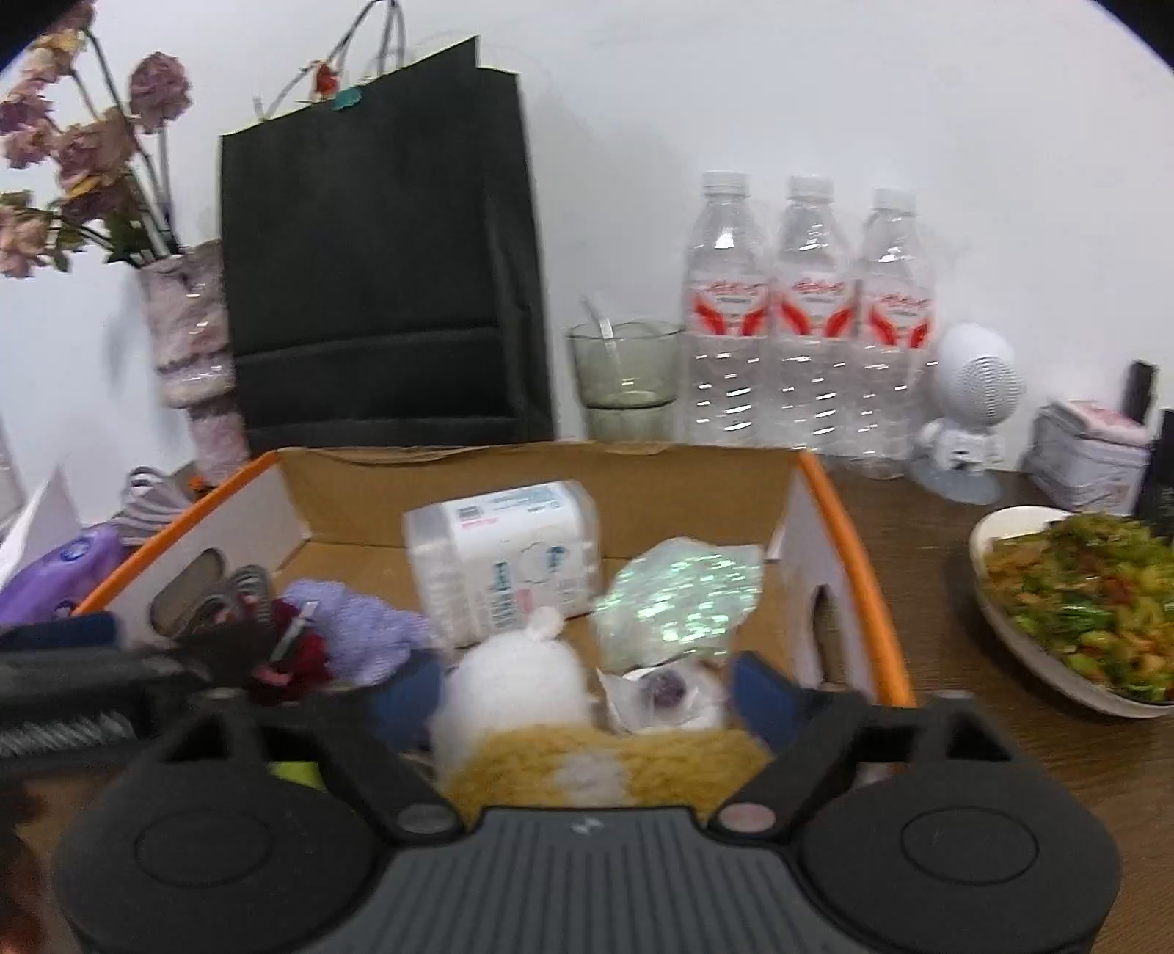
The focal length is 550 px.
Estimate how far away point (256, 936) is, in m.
0.032
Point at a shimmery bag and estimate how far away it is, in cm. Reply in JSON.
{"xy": [675, 595], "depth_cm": 20.6}
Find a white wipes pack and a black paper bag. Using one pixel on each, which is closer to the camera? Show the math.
White wipes pack: at (507, 566), depth ~ 23.5 cm
Black paper bag: at (381, 278), depth ~ 32.9 cm
Comparison: 23.5 < 32.9
Closer: white wipes pack
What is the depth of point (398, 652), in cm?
23.1
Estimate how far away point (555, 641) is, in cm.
19.6
